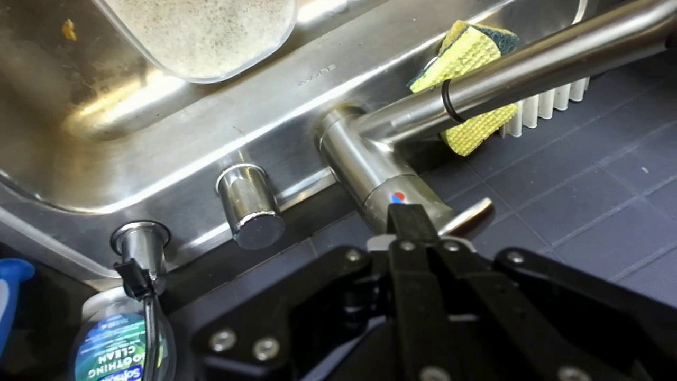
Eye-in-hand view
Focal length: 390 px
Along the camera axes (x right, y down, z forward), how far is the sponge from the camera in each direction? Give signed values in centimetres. 9.5, -10.4, 30.5
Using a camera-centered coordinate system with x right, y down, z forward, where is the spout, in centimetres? 11.2, -6.6, 20.5
